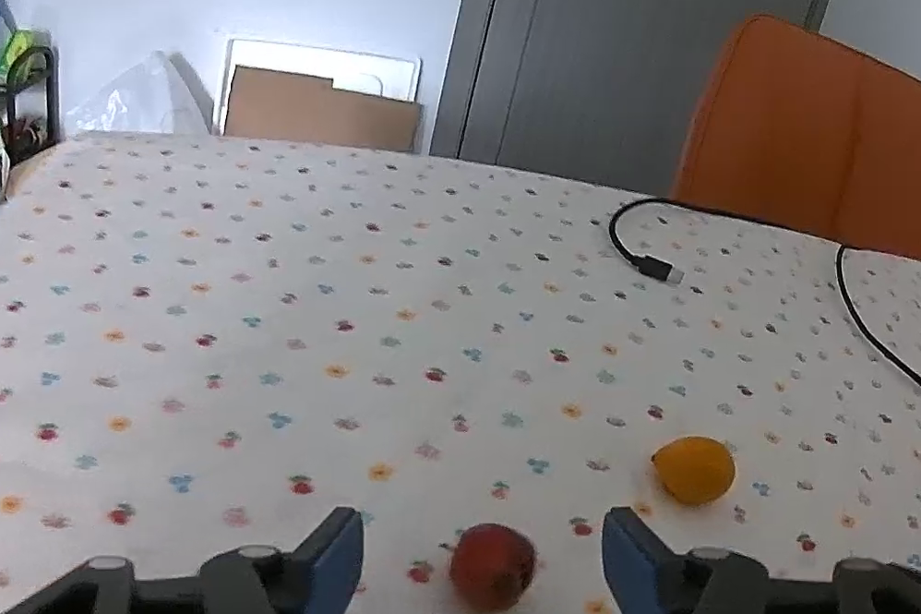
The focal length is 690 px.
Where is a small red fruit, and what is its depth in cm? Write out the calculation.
Pixel: (491, 570)
Edge pixels: (468, 606), (513, 530)
Apparent span = √((513 - 468)² + (606 - 530)²) = 88 px
Actual span ≈ 2.4 cm
Distance = focal length × actual span / apparent span = 690 × 2.4 / 88 = 18.8 cm
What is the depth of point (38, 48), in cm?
126.3
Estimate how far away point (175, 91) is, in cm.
129.9
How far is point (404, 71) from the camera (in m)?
1.500
